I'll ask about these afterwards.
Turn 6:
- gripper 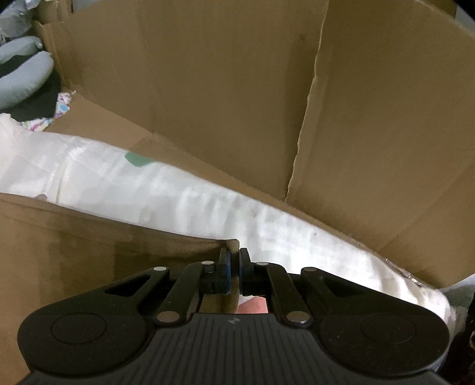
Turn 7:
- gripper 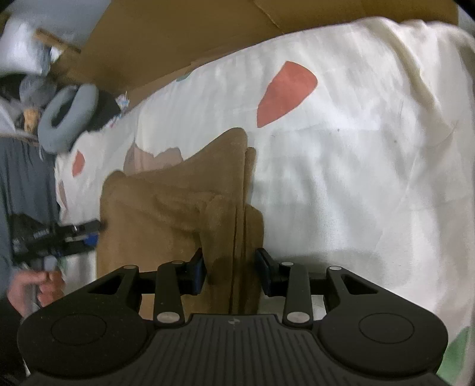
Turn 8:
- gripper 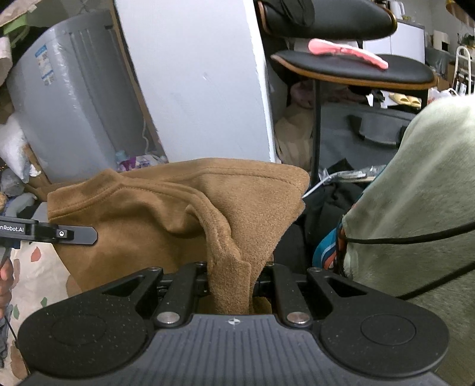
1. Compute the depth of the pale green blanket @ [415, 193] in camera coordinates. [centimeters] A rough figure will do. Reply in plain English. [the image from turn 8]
It's about 10 cm away.
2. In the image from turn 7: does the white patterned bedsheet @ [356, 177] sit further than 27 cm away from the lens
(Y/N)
N
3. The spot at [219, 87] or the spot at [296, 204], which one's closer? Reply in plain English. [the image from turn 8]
The spot at [296, 204] is closer.
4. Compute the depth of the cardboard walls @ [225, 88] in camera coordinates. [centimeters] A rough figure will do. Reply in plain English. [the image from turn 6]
I'd say 19 cm.
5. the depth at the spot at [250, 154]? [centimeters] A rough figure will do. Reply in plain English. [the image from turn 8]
Around 46 cm.
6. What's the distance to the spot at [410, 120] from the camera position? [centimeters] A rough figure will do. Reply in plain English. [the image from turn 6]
The depth is 10 cm.
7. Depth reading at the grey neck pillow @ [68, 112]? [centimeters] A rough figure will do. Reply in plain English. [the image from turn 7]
About 50 cm from the camera.
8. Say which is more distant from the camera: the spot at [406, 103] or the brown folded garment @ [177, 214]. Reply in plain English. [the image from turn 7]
That's the brown folded garment @ [177, 214].
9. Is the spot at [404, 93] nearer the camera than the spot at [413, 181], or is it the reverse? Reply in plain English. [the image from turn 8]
That would be the spot at [413, 181].
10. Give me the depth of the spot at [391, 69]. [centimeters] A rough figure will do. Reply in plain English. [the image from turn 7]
12 cm.
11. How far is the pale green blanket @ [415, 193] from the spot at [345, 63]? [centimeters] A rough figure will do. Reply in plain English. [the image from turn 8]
They're about 45 cm apart.
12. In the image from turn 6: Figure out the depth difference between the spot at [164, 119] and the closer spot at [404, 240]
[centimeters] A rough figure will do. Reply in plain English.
11 cm.
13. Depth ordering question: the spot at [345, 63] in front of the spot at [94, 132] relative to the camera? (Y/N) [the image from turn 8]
Y
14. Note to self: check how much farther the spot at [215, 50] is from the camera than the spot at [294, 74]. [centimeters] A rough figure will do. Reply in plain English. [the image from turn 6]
2 cm.
